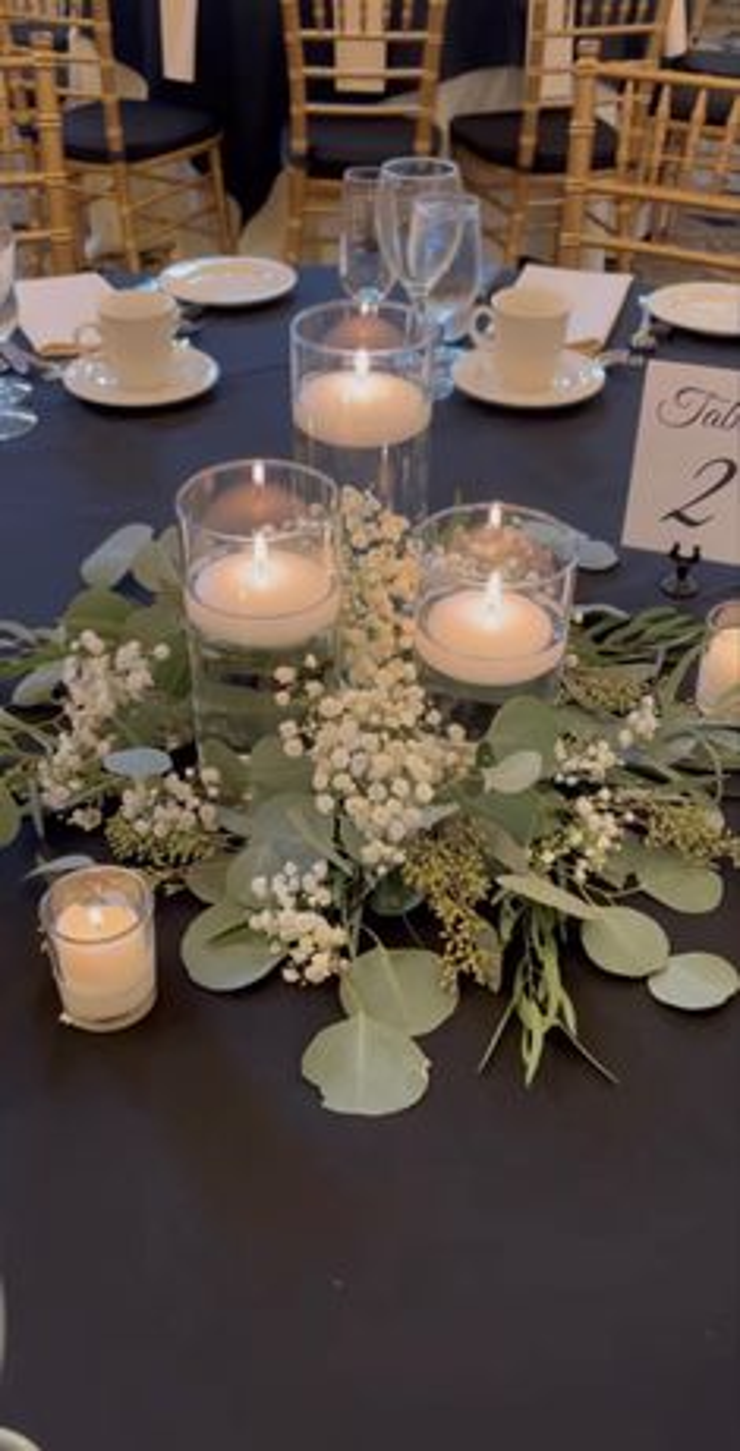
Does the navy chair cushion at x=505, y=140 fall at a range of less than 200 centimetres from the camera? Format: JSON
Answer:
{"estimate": false}
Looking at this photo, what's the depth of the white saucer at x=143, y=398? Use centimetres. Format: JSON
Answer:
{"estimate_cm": 232}
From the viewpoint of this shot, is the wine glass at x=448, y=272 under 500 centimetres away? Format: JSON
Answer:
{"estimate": true}
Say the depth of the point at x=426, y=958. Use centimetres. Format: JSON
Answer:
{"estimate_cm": 166}
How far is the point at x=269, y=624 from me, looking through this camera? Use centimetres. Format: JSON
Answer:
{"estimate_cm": 172}
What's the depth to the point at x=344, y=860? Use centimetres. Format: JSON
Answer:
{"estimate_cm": 167}
